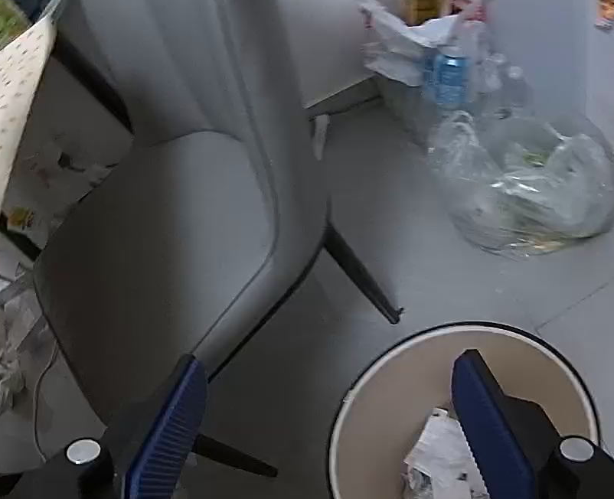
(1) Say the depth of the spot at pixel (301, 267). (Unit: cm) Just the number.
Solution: 56.4
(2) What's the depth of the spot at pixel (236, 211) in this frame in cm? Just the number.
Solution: 58.7
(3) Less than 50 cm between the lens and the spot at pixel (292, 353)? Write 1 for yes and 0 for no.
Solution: 0
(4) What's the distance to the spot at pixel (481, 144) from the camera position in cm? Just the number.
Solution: 77.2
